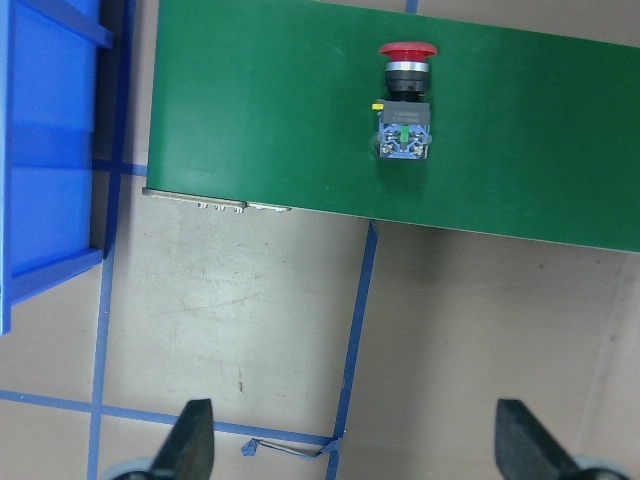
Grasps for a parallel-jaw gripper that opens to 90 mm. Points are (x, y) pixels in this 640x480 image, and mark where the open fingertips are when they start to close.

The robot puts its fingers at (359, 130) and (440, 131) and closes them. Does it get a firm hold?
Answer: Yes

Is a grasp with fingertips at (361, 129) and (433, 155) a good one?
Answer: Yes

